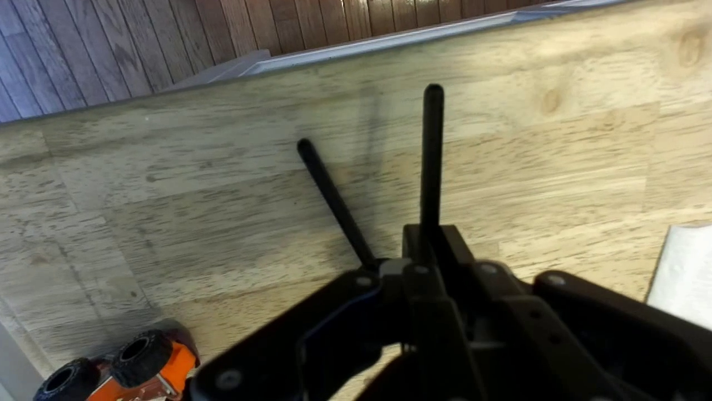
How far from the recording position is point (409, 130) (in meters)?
0.197

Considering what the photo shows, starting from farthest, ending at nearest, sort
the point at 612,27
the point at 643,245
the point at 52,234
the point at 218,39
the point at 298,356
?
1. the point at 218,39
2. the point at 643,245
3. the point at 52,234
4. the point at 612,27
5. the point at 298,356

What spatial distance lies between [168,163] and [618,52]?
21.8cm

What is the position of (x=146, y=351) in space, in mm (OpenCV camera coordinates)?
(-100, 70, 193)

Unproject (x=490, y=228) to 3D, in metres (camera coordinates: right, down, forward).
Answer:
(0.073, 0.014, 0.225)

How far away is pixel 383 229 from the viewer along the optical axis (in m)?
0.219

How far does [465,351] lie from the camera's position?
0.279 ft

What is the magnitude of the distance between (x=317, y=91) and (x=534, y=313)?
5.24 inches

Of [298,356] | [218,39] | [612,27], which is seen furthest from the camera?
[218,39]

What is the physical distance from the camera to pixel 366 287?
116mm

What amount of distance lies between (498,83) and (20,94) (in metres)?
1.317

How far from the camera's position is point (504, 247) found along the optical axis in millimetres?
231

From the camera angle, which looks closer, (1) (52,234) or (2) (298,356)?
(2) (298,356)

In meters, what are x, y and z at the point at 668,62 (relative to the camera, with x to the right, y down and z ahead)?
(0.147, -0.067, 0.194)

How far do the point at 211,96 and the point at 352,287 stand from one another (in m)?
0.120

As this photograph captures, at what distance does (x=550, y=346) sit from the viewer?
86 millimetres

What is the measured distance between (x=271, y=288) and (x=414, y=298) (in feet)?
0.467

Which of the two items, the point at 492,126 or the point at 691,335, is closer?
the point at 691,335

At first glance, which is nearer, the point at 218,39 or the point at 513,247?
the point at 513,247

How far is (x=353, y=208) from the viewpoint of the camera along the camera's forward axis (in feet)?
0.698

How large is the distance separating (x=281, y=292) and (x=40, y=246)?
0.125m

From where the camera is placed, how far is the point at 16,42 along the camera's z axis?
101.8 centimetres

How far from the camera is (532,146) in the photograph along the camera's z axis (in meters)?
0.207
